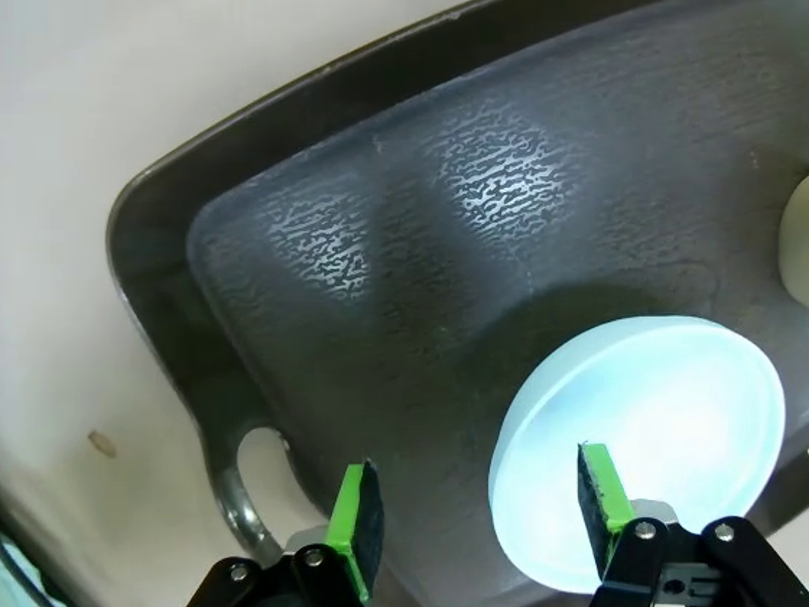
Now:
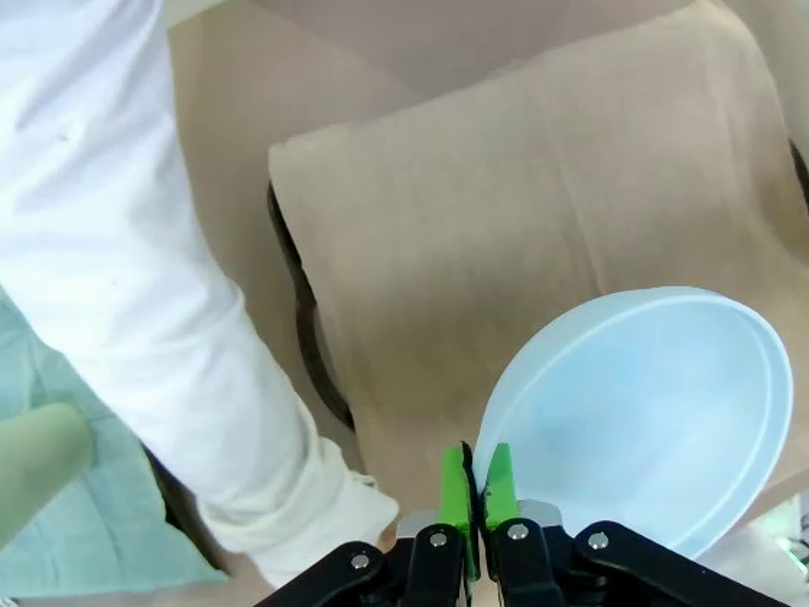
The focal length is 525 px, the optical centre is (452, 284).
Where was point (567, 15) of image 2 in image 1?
out of view
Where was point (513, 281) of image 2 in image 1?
hidden
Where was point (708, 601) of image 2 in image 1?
on the gripper
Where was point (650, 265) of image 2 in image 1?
[795, 294]
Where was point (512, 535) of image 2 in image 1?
on the gripper
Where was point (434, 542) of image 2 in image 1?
on the gripper
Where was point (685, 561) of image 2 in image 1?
on the gripper
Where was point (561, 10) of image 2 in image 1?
out of view
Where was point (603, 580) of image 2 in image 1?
on the gripper
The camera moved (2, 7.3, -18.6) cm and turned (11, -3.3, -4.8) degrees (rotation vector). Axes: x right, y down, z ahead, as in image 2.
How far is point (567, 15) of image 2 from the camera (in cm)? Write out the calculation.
In image 1: out of view, so can't triangulate
Estimated depth ≈ 37.1 cm
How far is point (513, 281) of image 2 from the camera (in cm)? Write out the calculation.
In image 1: hidden, so can't triangulate
Estimated depth ≈ 37.8 cm
